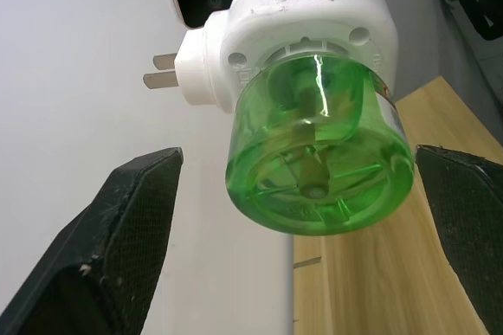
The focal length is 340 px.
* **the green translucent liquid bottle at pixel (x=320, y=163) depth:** 3 inches
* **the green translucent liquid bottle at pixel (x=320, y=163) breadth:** 2 inches
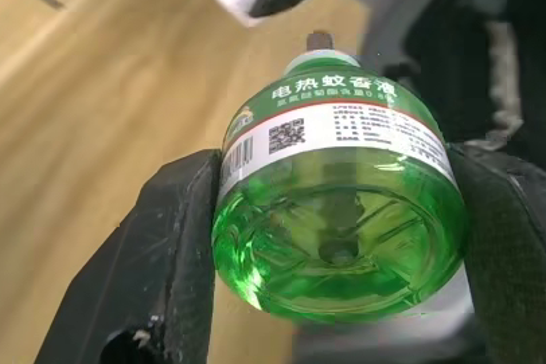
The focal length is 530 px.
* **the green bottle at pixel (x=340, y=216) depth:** 3 inches
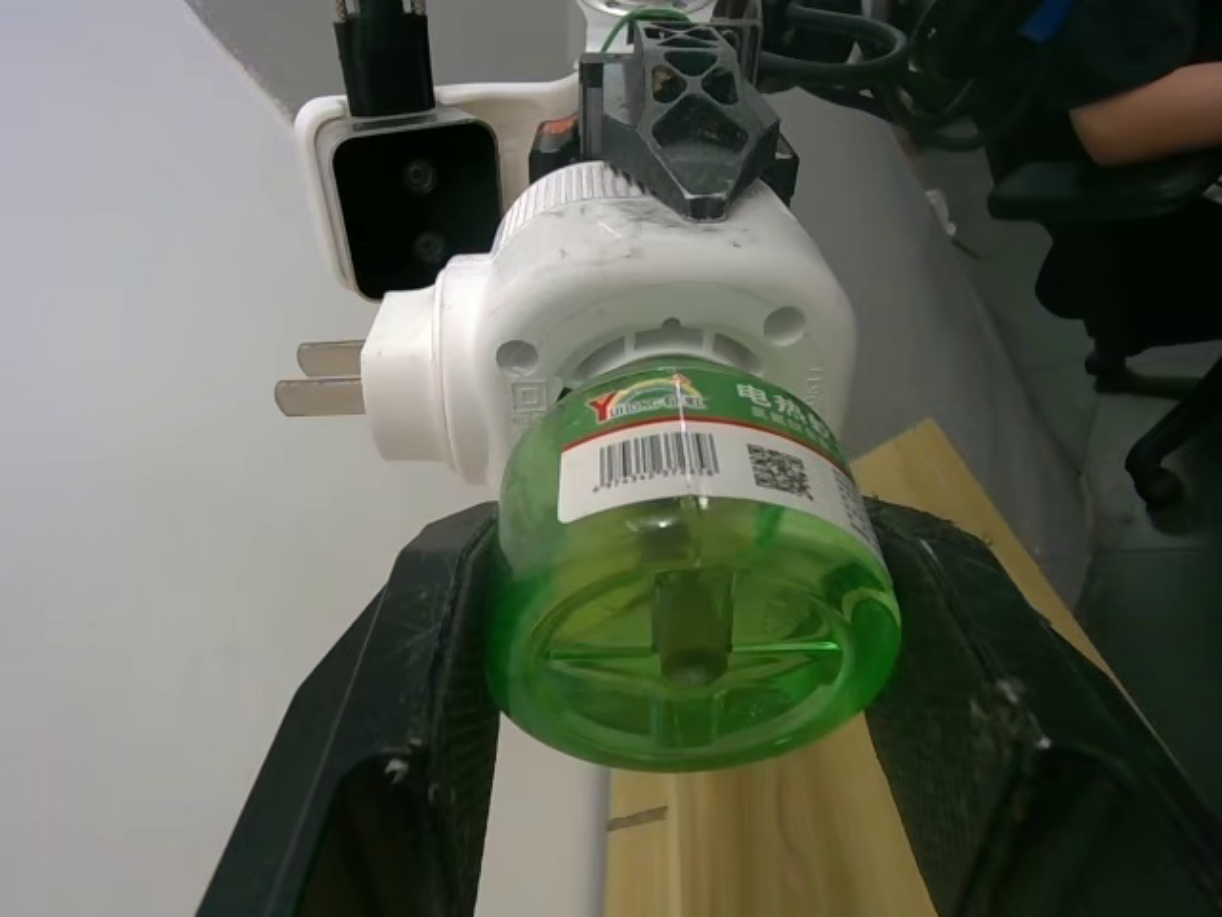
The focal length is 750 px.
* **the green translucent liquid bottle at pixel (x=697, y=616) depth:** 3 inches
